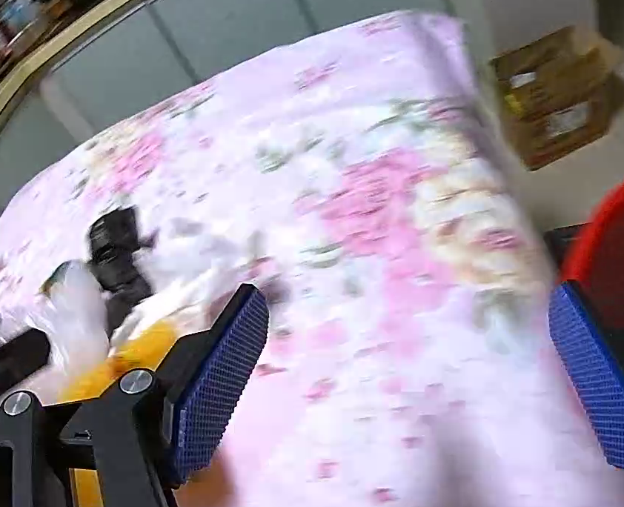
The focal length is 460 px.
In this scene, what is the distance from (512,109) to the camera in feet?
3.070

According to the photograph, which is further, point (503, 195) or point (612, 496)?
point (503, 195)

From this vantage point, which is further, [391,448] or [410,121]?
[410,121]

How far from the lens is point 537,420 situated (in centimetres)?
16.6

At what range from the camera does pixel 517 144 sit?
3.384 ft

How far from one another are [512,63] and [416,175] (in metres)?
0.904

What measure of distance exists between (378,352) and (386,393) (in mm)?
23

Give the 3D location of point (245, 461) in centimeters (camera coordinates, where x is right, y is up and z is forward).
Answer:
(-3.9, -11.0, 22.4)

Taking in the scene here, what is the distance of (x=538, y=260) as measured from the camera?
0.227 m

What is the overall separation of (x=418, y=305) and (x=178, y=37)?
112.6 centimetres

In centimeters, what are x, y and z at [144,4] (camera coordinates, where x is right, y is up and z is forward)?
(-47.1, 60.9, 100.5)

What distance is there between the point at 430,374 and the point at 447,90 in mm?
228

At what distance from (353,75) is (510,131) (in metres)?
0.812

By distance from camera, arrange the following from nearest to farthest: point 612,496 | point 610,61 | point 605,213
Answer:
point 612,496
point 605,213
point 610,61

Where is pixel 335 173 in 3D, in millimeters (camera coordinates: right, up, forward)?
(16, 55, 312)

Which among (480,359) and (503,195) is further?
(503,195)

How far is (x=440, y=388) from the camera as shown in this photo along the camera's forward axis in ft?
0.645

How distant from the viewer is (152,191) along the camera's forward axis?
0.418m

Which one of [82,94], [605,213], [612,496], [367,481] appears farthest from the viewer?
[82,94]

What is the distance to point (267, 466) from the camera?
216 mm

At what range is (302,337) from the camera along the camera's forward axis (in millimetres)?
253

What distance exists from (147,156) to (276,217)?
8.75 inches

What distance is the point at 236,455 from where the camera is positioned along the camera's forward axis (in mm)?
229
